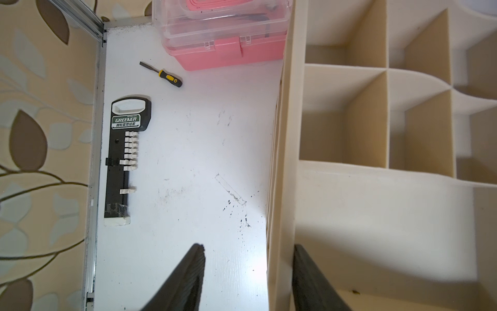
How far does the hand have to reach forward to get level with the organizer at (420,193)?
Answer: Close to 41 mm.
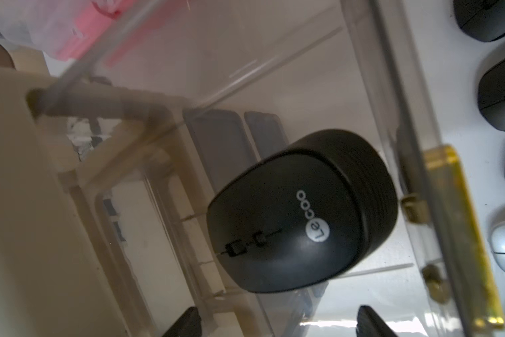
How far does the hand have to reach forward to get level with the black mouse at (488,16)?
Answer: Close to 147 mm.
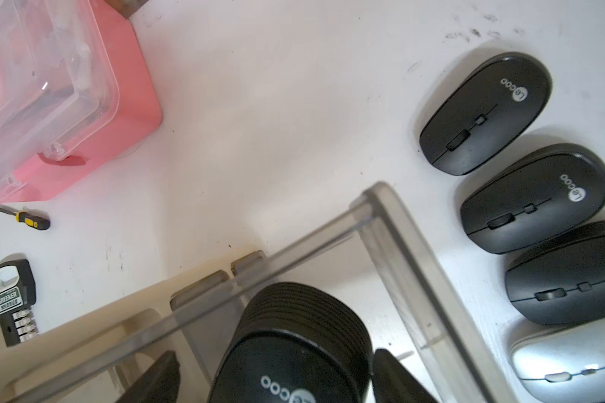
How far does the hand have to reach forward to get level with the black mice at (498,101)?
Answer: Close to 149 mm.
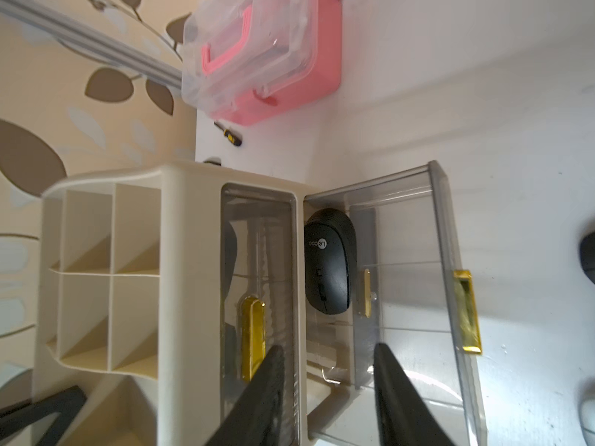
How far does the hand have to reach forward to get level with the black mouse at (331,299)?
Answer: Close to 120 mm.
